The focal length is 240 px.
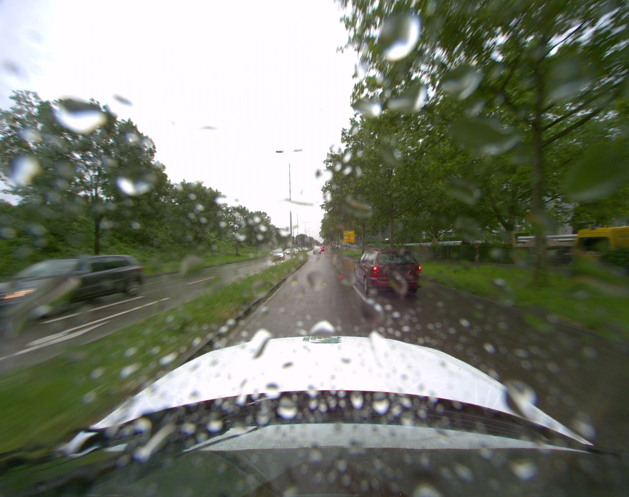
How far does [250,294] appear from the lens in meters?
6.43

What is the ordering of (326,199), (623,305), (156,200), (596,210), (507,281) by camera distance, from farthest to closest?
(326,199) → (156,200) → (596,210) → (507,281) → (623,305)

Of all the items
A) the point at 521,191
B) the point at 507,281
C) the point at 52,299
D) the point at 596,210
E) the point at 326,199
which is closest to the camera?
the point at 52,299

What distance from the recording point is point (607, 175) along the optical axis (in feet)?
52.9

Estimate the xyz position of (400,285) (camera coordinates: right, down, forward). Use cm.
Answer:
(225, 105, 652)

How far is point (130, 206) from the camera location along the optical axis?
16533 millimetres

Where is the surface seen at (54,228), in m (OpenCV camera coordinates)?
(-16.72, -1.18, 14.87)

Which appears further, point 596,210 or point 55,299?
point 596,210

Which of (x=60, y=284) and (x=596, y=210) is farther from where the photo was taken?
(x=596, y=210)

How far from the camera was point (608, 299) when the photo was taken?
5178 mm

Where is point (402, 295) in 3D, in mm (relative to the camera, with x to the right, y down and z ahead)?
(2311, 1340, 6530)

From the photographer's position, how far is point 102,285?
7557 millimetres

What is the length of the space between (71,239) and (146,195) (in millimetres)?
11371

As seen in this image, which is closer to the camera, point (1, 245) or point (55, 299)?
point (55, 299)

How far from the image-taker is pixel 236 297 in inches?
236

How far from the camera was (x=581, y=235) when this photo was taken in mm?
13307

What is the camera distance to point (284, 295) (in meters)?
7.49

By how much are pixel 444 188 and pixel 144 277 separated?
63.9 ft

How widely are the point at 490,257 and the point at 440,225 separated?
17195 mm

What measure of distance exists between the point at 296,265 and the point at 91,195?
561 inches

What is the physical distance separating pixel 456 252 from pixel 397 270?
21.0 m

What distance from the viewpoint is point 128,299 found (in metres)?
8.11

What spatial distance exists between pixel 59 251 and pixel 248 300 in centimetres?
2469
